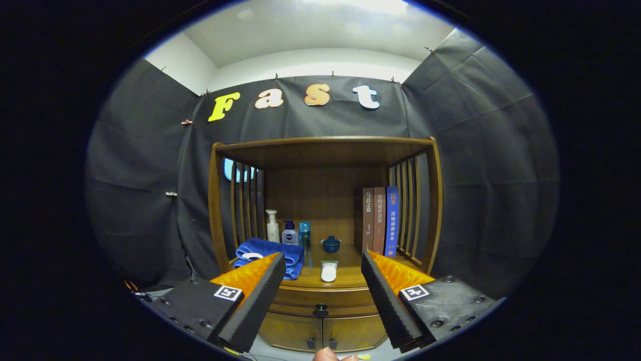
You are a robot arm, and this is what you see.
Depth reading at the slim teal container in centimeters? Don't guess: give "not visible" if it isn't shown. 52.1cm, roughly.
